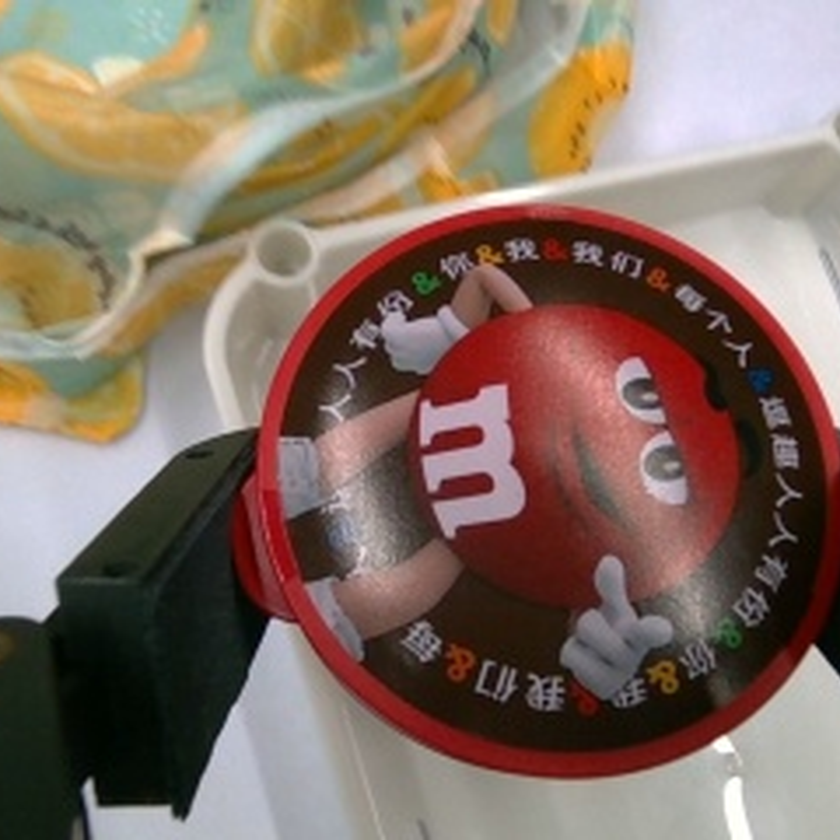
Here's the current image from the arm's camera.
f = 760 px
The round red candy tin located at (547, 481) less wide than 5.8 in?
Yep.
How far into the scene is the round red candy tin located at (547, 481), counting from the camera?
Around 8 cm.
